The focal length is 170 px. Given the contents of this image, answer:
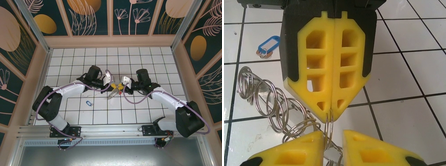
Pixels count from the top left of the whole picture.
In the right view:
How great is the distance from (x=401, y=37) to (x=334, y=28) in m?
0.322

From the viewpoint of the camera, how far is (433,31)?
1.314ft

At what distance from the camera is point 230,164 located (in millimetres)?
204

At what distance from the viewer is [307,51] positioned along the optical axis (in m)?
0.091

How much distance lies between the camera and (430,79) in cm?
32.0

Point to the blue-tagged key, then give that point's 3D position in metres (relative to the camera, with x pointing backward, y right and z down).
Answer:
(269, 45), at (-0.305, -0.118, -0.067)

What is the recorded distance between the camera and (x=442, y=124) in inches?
10.79

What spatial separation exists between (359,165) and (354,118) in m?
0.200

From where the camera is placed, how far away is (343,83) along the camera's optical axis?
115 mm

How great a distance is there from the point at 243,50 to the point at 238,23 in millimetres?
73

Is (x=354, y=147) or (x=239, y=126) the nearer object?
(x=354, y=147)

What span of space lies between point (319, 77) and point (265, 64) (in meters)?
0.215

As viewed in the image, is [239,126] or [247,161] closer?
[247,161]

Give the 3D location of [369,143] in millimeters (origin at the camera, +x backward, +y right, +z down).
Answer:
(-75, 15, 26)

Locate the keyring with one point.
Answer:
(277,109)

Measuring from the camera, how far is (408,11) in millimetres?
429

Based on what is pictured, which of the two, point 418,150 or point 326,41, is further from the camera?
point 418,150

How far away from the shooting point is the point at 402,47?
0.356m

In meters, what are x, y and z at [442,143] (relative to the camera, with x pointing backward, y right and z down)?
(-0.258, 0.156, 0.087)
